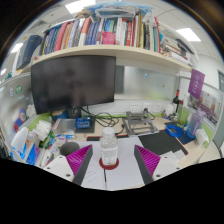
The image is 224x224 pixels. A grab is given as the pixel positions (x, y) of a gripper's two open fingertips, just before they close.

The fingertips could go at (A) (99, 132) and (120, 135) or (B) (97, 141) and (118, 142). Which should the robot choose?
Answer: A

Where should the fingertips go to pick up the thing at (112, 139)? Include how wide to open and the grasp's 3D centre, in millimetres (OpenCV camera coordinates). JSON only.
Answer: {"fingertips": [[101, 133], [118, 137]], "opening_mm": 72, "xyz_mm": [-13, 95, 343]}

